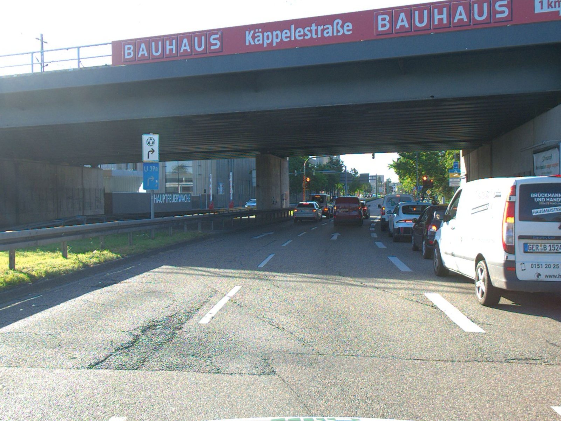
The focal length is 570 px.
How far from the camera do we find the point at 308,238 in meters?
20.8

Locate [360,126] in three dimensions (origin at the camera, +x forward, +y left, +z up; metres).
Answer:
(30.45, -4.30, 4.32)

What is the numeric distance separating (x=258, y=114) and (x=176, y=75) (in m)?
4.50

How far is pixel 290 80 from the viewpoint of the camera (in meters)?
23.2

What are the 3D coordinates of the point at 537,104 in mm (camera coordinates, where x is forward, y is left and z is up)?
(23684, -10814, 4258)

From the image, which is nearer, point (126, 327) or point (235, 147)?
point (126, 327)

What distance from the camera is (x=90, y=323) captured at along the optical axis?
6.71 metres

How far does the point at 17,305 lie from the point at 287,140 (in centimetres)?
3142

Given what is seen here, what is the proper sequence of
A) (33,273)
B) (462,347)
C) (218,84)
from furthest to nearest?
(218,84) > (33,273) > (462,347)

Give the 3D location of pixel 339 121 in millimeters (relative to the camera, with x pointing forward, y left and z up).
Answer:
(28554, -2961, 4272)

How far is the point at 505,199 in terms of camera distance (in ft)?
26.2

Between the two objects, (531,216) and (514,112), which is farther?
(514,112)

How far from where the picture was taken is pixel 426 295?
8839 millimetres

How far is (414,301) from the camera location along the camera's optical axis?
8275 millimetres

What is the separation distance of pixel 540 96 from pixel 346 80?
295 inches

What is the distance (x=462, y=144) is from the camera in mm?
43714

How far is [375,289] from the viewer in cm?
936

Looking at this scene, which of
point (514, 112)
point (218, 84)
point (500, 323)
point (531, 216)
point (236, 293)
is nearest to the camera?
point (500, 323)

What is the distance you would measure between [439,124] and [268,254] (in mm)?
18664

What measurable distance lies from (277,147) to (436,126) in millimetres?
15370

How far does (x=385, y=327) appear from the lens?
259 inches

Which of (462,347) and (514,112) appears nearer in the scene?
(462,347)

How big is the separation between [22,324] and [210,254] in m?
8.19
